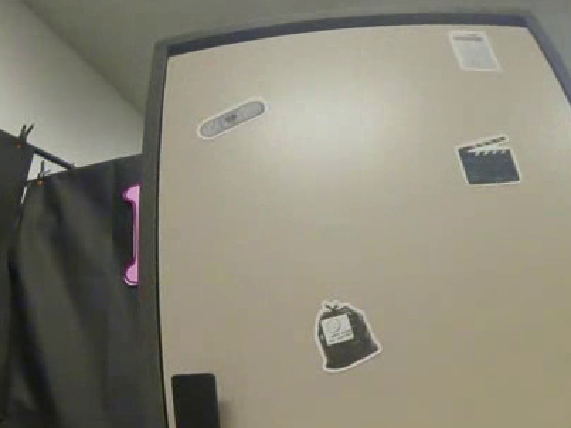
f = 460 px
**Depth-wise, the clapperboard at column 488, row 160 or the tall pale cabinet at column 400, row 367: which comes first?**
The tall pale cabinet

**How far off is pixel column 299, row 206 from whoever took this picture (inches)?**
13.2 in

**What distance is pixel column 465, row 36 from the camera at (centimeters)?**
38.8 cm

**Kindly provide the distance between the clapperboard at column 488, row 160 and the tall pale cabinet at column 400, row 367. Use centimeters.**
18.7 cm

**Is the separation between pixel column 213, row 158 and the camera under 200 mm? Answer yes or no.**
No

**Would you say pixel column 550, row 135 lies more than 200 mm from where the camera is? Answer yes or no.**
Yes

